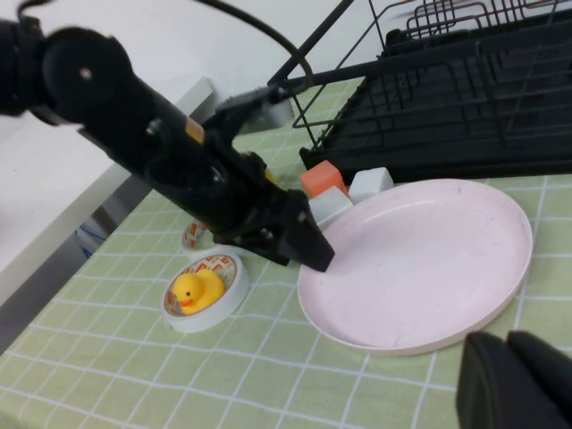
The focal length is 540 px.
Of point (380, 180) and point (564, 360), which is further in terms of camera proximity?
point (380, 180)

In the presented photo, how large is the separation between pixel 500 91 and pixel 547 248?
21.6cm

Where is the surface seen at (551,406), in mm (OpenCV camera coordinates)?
(43, 29, 87)

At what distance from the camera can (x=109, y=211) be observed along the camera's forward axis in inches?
56.11

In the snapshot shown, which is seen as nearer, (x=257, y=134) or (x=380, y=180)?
(x=380, y=180)

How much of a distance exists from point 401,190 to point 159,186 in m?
0.240

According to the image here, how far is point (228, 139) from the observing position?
0.396 meters

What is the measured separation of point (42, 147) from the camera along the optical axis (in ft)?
3.464

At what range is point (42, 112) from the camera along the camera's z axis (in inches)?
12.50

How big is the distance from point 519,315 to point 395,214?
155mm

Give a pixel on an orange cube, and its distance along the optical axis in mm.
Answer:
[323,177], 536 mm

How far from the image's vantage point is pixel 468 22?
70.4cm

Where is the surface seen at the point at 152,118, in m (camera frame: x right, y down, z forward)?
(-0.085, -0.069, 0.350)

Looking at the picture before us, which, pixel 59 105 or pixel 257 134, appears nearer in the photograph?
pixel 59 105

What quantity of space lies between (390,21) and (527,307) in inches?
19.76

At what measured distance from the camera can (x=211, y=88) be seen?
100.6 centimetres

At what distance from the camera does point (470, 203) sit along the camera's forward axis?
0.468 meters

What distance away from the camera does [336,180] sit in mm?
539
